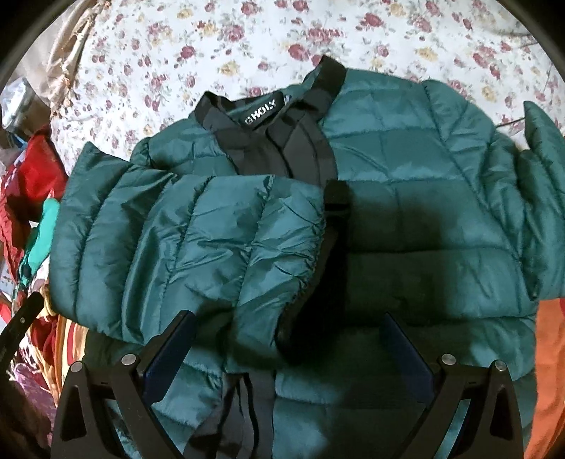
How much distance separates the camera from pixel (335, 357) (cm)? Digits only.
11.0
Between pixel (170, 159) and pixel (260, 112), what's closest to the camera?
pixel (260, 112)
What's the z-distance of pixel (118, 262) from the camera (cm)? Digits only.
12.2
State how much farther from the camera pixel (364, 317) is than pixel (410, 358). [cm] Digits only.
4.7
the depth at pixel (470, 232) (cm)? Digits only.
10.7
